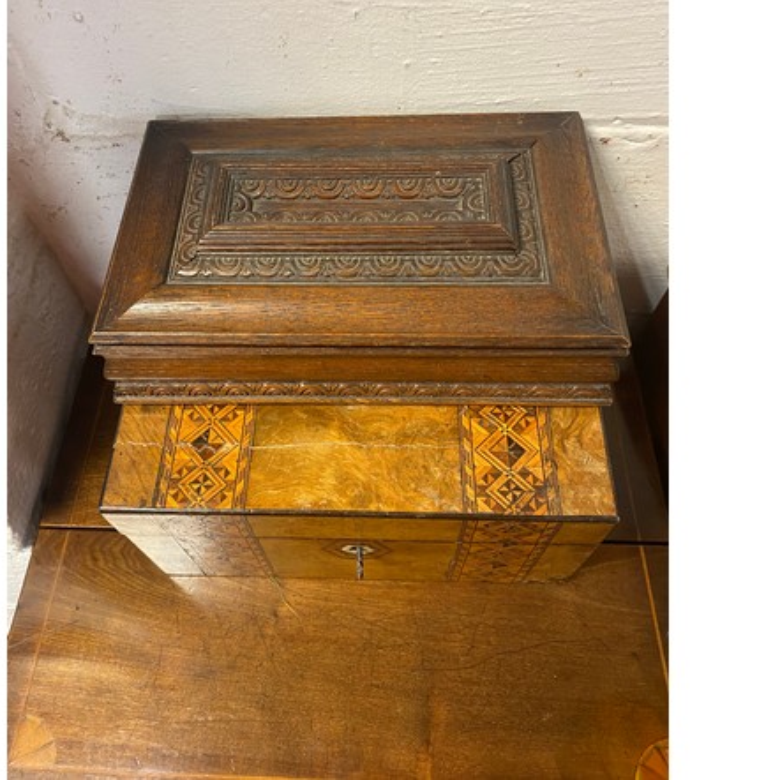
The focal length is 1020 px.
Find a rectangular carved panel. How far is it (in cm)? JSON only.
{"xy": [360, 217], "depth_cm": 64.0}
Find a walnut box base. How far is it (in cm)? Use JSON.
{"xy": [362, 489], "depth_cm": 59.9}
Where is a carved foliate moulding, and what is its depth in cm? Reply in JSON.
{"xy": [359, 392], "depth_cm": 62.6}
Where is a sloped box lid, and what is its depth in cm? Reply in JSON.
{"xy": [362, 262], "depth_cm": 62.6}
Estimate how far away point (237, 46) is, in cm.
64.5
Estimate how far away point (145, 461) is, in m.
0.617
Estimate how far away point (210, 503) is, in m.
0.599
